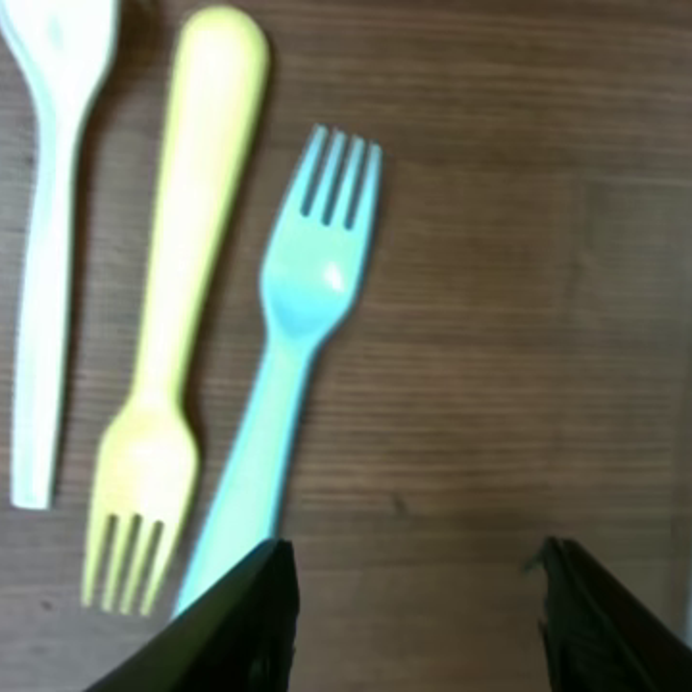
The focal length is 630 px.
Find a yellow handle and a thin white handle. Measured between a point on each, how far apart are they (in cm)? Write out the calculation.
Yellow handle: pixel (222, 45), depth: about 16.2 cm
Thin white handle: pixel (43, 337), depth: about 16.5 cm
Difference in the image plane: about 9.1 cm
Depth difference = 16.5 - 16.2 = 0.3 cm
Total distance = sqrt(difference in the image plane^2 + depth difference^2) = sqrt(9.1^2 + 0.3^2) = 9.1 cm
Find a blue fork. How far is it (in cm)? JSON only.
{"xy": [323, 227], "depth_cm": 17.2}
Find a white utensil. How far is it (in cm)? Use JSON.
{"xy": [60, 31], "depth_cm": 15.3}
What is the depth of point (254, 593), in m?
0.074
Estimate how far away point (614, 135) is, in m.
0.186
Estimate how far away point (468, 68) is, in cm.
17.7
